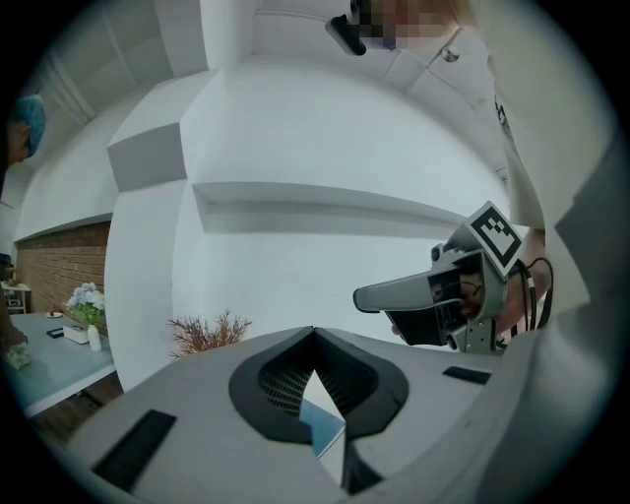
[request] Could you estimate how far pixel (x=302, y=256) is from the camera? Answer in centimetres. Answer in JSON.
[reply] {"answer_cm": 63.4}
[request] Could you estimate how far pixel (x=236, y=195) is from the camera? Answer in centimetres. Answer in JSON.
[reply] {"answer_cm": 55.6}
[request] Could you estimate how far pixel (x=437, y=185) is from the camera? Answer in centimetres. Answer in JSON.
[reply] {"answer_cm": 69.6}
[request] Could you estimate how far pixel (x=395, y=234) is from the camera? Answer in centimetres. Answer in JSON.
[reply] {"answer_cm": 76.1}
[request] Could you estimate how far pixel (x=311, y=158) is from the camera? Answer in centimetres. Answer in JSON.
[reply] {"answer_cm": 53.0}
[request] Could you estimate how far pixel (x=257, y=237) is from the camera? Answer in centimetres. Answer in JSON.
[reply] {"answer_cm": 60.4}
